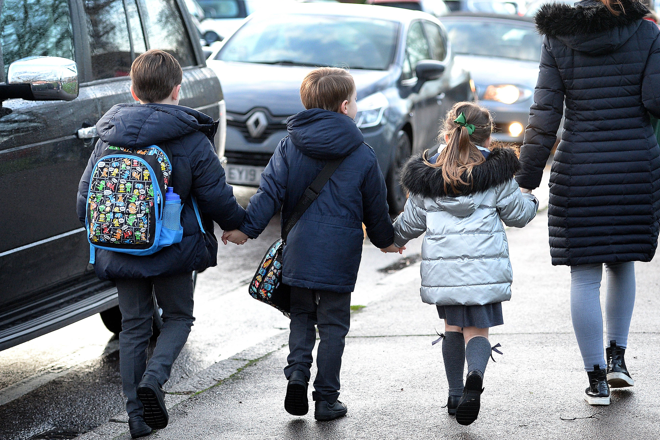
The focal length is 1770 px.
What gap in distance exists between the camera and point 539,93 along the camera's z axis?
750 centimetres

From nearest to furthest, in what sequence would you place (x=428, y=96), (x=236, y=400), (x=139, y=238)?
(x=139, y=238)
(x=236, y=400)
(x=428, y=96)

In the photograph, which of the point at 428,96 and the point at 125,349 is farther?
the point at 428,96

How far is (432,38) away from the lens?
62.5 ft

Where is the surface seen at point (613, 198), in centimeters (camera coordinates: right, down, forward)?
(117, -9, 729)

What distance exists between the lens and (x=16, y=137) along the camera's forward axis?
7.25 m

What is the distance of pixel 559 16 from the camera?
7.31m

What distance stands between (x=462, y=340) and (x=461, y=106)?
3.16 feet

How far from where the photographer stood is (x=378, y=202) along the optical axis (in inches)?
286

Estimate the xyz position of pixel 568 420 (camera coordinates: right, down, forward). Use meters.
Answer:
(0.96, 0.81, 7.11)

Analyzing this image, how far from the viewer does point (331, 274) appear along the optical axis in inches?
277

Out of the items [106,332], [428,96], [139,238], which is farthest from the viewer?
[428,96]

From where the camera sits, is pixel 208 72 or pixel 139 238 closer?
pixel 139 238

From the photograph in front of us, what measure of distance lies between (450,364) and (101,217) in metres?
1.61

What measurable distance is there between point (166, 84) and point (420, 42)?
11503 mm

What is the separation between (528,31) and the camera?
23.7 m

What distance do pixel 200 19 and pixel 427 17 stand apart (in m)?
17.0

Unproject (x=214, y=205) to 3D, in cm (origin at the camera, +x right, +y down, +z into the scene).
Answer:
(-45, -6, 694)

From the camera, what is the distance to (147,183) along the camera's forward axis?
6.53 m

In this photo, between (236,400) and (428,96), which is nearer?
(236,400)

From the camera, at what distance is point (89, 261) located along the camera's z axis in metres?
7.89

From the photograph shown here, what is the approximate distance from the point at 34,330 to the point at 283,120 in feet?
24.6

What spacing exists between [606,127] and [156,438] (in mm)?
2227
